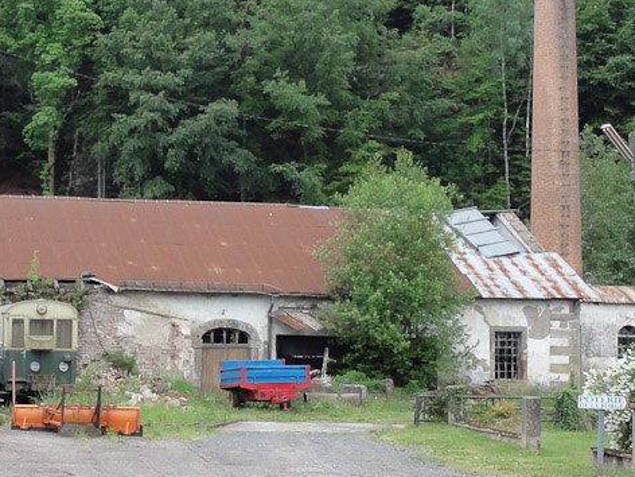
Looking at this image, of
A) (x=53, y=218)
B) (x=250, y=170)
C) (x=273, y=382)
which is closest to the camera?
(x=273, y=382)

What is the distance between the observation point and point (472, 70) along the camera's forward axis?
2541 inches

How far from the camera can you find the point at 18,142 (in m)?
61.3

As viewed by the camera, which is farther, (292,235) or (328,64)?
(328,64)

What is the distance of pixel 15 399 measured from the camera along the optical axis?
968 inches

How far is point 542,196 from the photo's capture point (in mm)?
42016

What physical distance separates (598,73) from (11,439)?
4907 cm

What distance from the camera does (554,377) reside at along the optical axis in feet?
116

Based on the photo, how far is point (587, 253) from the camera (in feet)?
166

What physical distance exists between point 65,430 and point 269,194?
33.8 m

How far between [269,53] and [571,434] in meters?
34.8

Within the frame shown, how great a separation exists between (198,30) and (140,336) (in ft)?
94.3

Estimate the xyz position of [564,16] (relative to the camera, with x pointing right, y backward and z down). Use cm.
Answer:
(880, -4327, -795)

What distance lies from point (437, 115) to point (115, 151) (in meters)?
18.0

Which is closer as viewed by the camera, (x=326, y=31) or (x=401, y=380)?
(x=401, y=380)

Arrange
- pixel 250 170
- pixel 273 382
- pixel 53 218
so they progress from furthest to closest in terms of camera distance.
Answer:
pixel 250 170, pixel 53 218, pixel 273 382

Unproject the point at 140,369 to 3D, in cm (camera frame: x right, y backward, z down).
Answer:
(-482, -3166, 358)

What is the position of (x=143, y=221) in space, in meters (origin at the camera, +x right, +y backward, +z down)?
(-5.46, -36.42, -0.53)

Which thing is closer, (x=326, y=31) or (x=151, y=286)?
(x=151, y=286)

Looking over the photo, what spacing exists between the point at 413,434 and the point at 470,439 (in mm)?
1301

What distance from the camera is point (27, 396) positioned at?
25.7 meters

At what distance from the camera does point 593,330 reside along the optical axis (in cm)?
3597

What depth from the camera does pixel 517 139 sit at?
2519 inches
